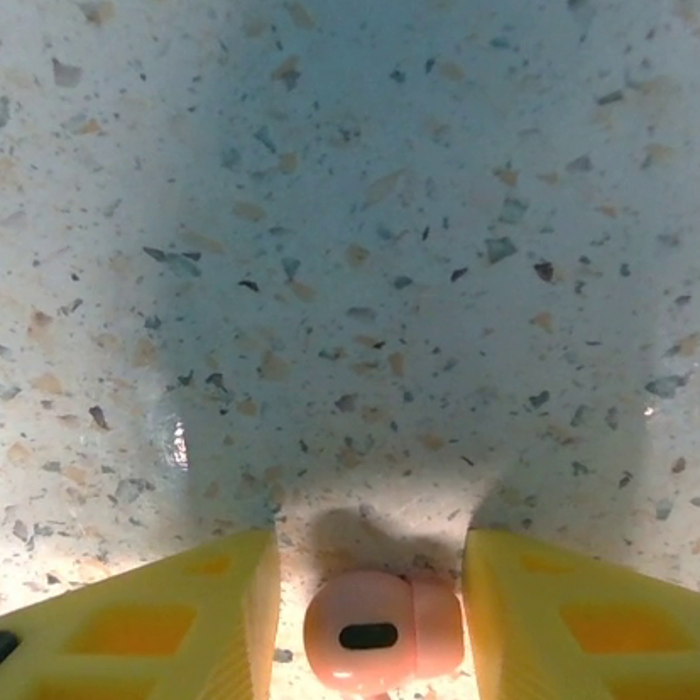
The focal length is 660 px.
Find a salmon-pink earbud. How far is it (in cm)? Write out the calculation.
Position in the image: (381, 631)
Edges: (305, 634), (462, 634)
Size in pixels = 462 − 305 = 157 px
Physical size ≈ 2.0 cm
Distance = focal length × physical size ÷ size in pixels = 660 × 2.0 ÷ 157 = 8.4 cm
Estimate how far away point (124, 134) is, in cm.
7.2
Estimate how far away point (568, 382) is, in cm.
7.9
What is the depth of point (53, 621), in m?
0.066
